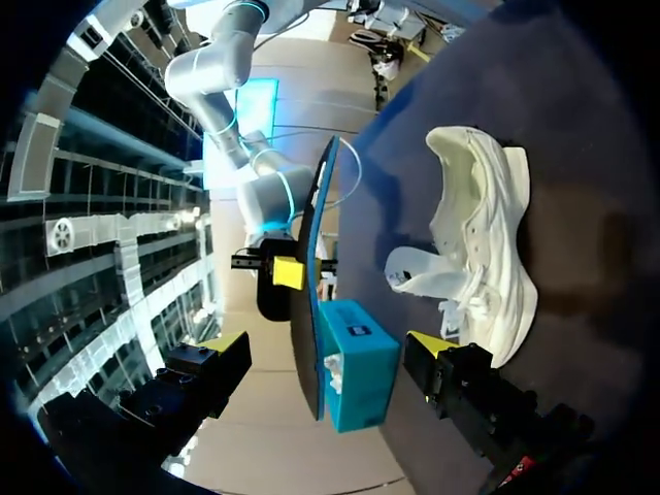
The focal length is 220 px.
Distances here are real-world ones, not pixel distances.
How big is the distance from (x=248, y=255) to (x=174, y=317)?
6476 mm

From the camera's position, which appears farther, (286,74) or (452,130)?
(286,74)

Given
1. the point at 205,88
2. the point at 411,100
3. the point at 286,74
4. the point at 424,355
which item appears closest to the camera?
the point at 424,355

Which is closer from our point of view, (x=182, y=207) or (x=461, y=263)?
(x=461, y=263)

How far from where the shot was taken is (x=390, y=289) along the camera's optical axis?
0.533m

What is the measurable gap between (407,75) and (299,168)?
204.6 cm

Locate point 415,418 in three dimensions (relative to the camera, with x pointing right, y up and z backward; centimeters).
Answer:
(19.0, -36.3, -34.8)

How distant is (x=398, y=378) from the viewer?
1.476 ft

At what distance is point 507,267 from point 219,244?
256.6cm

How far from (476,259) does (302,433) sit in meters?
2.229

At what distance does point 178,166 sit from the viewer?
4.647m

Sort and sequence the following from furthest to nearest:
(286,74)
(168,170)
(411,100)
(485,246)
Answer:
1. (168,170)
2. (286,74)
3. (411,100)
4. (485,246)

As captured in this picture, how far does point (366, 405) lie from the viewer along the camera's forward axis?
1.518ft

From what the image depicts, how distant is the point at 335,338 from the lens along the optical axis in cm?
50.7

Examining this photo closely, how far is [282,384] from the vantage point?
2.074 meters

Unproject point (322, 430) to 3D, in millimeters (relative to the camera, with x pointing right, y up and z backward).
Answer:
(-58, -1714, -1588)

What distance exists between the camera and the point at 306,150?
6.817 feet

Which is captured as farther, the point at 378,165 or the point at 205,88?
the point at 378,165

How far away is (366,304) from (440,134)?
1.939ft

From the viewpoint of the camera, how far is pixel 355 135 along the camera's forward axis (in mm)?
2147

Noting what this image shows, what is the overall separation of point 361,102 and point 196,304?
7027 mm

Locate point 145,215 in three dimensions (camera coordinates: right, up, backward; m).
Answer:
(-4.265, 0.882, -3.724)

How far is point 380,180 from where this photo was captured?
0.600 m
